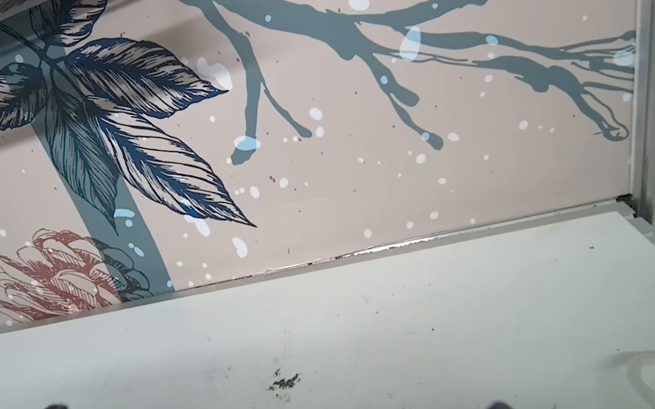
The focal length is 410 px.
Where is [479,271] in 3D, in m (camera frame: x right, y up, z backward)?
(0.144, -0.060, -0.423)

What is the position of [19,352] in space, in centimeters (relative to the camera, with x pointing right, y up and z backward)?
(-40.3, -18.1, -50.1)

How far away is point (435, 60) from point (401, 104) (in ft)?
0.17

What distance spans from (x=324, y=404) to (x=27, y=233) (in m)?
0.47

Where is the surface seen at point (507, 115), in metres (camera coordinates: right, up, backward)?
(0.182, 0.088, -0.449)

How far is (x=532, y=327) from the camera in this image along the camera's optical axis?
358 mm

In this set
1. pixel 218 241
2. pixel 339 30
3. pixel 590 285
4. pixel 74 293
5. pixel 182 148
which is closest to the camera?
pixel 590 285

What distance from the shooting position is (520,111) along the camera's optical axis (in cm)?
44.7

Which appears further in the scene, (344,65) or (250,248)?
(250,248)

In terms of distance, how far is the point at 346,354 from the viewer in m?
0.38

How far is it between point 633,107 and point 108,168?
1.887 ft

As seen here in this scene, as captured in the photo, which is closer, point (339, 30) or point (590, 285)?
point (590, 285)

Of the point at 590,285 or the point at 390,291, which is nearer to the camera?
the point at 590,285

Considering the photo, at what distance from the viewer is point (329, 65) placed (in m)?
0.43

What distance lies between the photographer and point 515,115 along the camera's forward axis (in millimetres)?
449

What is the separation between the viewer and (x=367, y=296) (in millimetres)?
430

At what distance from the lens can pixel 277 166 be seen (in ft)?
1.59

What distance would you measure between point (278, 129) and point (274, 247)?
0.15 m

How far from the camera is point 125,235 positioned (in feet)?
1.74

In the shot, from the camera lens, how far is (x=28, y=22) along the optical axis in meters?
0.41

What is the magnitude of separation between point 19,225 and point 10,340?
14.8cm

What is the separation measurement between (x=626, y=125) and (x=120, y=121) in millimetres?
542

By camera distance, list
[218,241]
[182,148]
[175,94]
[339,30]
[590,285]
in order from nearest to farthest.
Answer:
[590,285] < [339,30] < [175,94] < [182,148] < [218,241]
